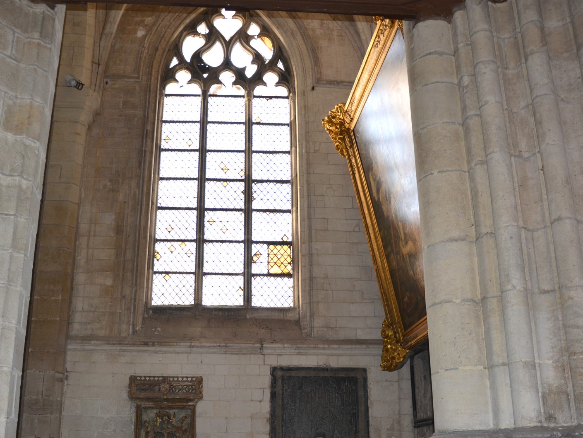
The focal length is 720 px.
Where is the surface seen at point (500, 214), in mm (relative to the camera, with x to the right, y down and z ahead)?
(1051, -25, 3709)

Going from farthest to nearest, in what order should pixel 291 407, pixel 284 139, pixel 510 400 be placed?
pixel 284 139
pixel 291 407
pixel 510 400

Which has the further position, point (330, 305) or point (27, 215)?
point (330, 305)

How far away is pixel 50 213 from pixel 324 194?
11.4ft

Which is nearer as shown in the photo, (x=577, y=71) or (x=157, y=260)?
(x=577, y=71)

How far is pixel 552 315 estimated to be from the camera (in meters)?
3.51

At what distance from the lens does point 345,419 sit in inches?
335

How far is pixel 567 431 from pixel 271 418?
5.52 metres

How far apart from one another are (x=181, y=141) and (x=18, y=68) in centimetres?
597

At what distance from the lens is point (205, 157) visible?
9900 mm

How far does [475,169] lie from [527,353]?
999mm

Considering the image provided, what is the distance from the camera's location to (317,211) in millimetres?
9446

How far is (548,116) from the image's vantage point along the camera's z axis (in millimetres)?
3859

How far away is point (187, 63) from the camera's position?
10404mm

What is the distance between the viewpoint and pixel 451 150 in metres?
3.98

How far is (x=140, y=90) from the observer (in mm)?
9933

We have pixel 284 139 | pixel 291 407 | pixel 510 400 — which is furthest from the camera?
pixel 284 139

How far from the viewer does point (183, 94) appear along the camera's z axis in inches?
405

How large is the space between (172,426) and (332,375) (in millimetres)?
1970

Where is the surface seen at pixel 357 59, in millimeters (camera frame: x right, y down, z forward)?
(944, -2290, 10486)

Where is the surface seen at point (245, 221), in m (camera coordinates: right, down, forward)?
(-0.61, 0.03, 9.63)

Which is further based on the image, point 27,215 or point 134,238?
point 134,238

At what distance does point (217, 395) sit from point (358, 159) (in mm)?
3186
